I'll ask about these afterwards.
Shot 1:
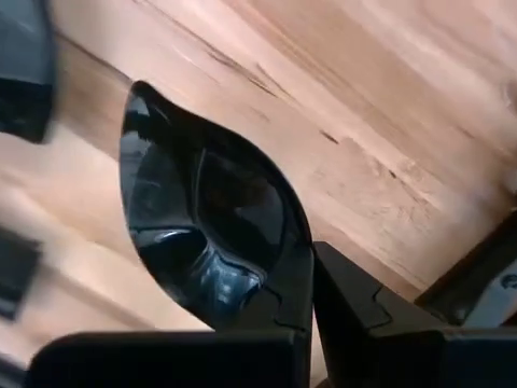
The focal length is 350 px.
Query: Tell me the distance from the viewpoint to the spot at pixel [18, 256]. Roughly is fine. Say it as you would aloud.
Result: twenty-two centimetres
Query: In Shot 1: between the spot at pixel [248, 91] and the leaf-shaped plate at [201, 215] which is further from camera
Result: the spot at pixel [248, 91]
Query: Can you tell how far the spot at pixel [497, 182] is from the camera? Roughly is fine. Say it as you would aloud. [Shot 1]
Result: eighteen centimetres
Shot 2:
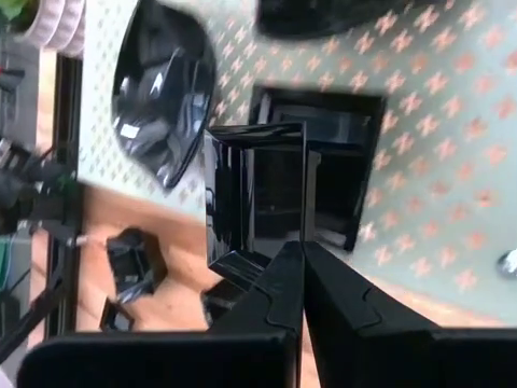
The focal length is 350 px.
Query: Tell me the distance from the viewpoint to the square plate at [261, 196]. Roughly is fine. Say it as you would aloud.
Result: twelve centimetres
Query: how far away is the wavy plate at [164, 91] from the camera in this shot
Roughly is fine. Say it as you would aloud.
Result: nineteen centimetres
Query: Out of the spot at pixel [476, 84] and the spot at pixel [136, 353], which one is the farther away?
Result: the spot at pixel [476, 84]
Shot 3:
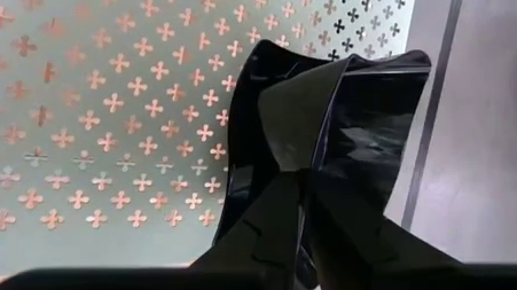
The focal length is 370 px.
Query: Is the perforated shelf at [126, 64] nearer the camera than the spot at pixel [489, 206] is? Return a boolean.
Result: true
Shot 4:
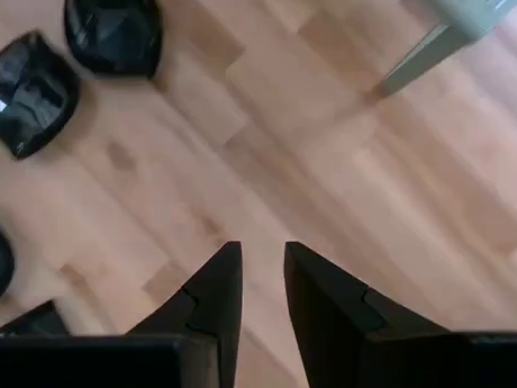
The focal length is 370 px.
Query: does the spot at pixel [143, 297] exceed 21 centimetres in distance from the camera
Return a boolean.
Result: true
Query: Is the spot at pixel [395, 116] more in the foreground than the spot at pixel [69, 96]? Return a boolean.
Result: false
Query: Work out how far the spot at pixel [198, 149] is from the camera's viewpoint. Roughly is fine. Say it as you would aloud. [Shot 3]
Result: seventeen centimetres
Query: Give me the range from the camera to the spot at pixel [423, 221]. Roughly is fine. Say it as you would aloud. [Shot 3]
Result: one hundred eighty-seven centimetres
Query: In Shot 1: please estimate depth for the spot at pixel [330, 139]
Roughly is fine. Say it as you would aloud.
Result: eighteen centimetres
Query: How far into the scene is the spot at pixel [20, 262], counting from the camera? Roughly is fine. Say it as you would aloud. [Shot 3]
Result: fourteen centimetres
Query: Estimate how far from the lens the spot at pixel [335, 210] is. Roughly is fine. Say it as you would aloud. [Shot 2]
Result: fifteen centimetres
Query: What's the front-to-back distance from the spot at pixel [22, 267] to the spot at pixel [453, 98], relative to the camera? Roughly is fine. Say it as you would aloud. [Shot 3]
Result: one hundred sixty-two centimetres
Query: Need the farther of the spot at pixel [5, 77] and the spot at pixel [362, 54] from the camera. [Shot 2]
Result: the spot at pixel [5, 77]
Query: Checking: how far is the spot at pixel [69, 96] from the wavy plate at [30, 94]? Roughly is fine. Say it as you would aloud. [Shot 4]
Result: three centimetres
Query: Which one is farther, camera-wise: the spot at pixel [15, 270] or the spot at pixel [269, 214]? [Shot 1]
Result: the spot at pixel [15, 270]
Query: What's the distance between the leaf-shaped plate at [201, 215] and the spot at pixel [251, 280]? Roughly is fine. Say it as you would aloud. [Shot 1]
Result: three centimetres
